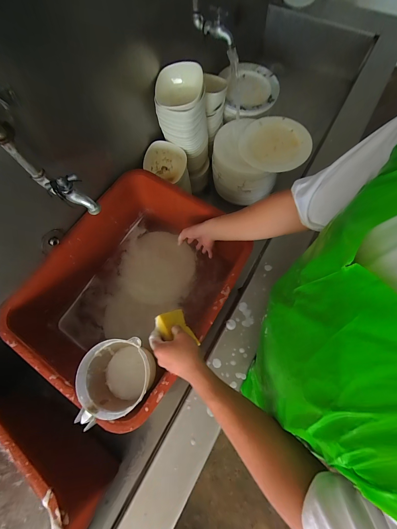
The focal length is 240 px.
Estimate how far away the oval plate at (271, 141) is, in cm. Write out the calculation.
Edges: (238, 145), (312, 145)
True size ≈ 25.3 cm
Apparent size = 312 − 238 = 74 px
Depth = focal length × true size / apparent size = 240 × 25.3 / 74 = 82.1 cm
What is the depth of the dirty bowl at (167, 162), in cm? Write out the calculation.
Edges: (146, 150), (187, 171)
True size ≈ 15.2 cm
Apparent size = √((187 − 146)² + (171 − 150)²) = 46 px
Depth = focal length × true size / apparent size = 240 × 15.2 / 46 = 79.3 cm
